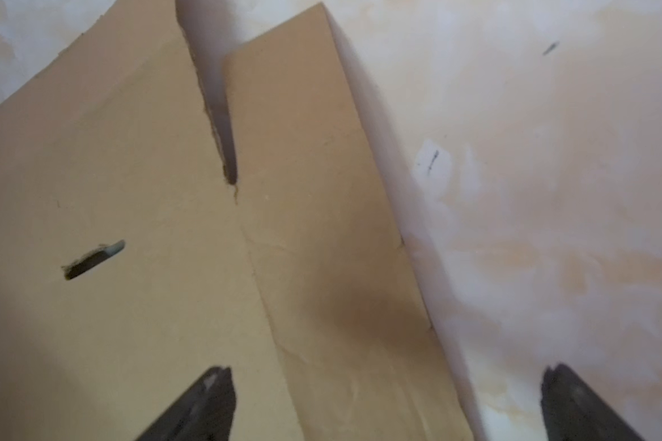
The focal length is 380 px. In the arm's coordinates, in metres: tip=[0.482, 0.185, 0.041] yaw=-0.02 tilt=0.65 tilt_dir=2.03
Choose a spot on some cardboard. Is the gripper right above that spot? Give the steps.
Cardboard: pixel (261, 277)
Going straight down, the gripper lands at: (407, 353)
Gap right in the image ~ -0.051 m
Gap up in the image ~ 0.020 m
Image right, in the arm's axes = (cos(yaw), sin(yaw)) = (cos(-0.02), sin(-0.02)) = (1.000, -0.020)
Image up, in the arm's axes = (-sin(yaw), cos(yaw)) = (0.020, 1.000)
Move = gap right * image right + gap up * image up = -0.051 * (1.000, -0.020) + 0.020 * (0.020, 1.000) = (-0.051, 0.021) m
Target = tip + move = (0.482, 0.185) + (-0.051, 0.021) = (0.431, 0.206) m
Length of the move = sqrt((-0.051)**2 + 0.021**2) = 0.055 m
Lined up (within 0.02 m)? 0.055 >= 0.02, so no
